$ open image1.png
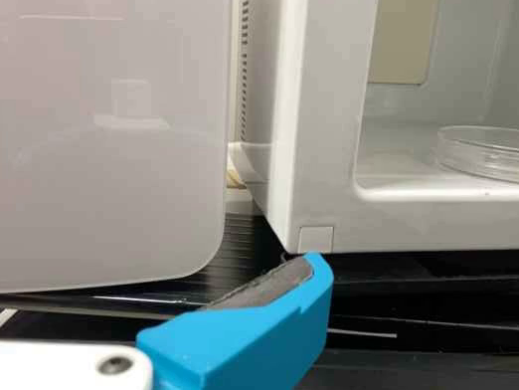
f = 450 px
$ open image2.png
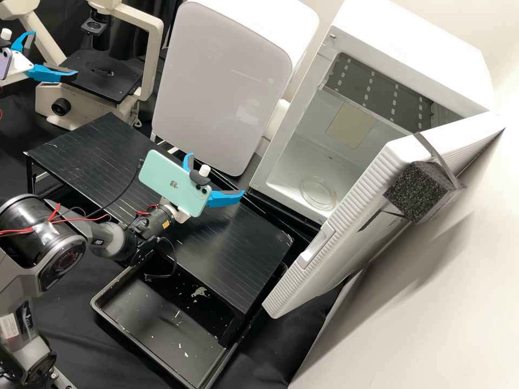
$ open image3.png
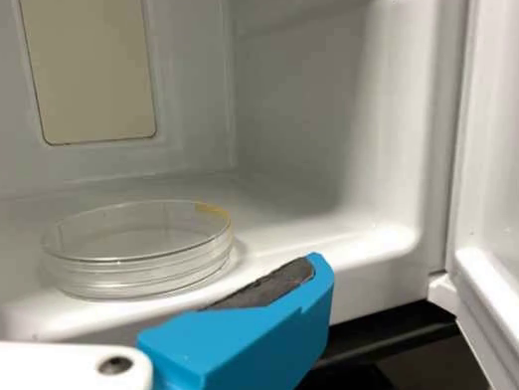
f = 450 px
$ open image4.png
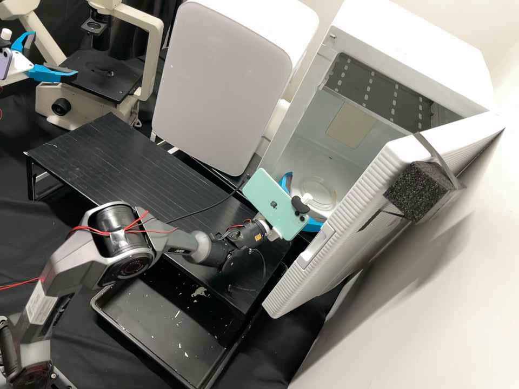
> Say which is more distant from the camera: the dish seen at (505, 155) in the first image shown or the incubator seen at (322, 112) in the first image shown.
The dish
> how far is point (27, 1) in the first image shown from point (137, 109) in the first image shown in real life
6.9 cm
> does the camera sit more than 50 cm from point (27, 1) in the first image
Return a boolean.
False
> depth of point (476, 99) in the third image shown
21.2 cm
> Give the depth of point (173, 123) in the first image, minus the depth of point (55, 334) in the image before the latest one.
6.8 cm
